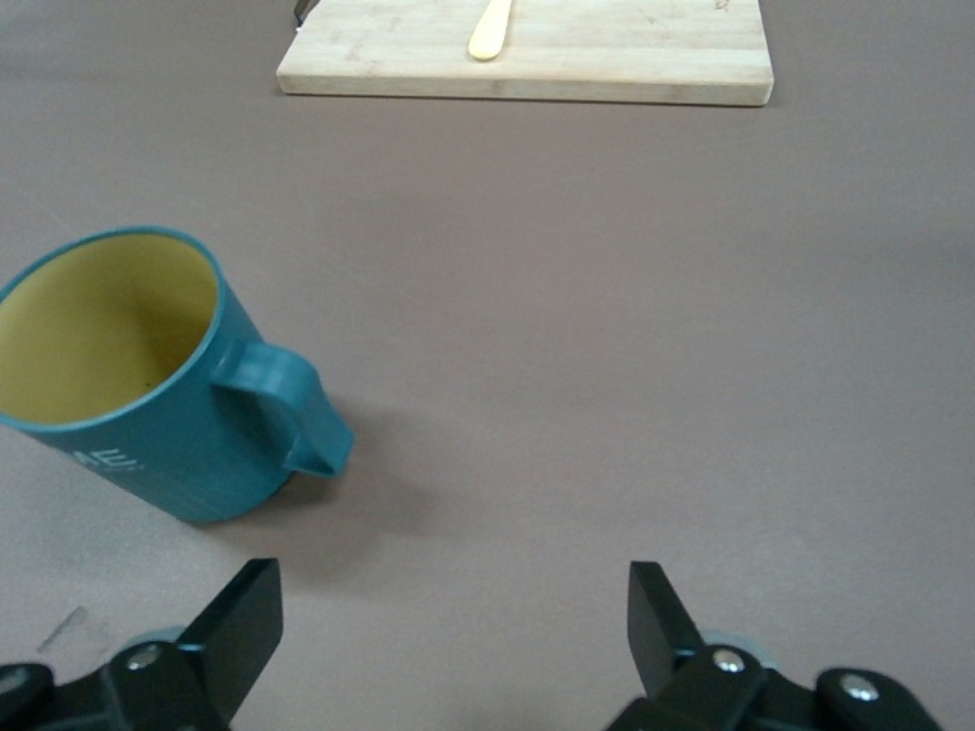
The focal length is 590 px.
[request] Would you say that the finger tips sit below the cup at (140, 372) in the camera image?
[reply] Yes.
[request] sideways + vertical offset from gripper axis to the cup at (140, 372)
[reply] You'd move 14.2 cm left and 5.4 cm up.
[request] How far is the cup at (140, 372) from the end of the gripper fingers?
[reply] Around 17.9 cm to the cup at (140, 372).
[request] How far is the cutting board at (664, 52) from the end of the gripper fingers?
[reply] Around 37.5 cm to the cutting board at (664, 52).
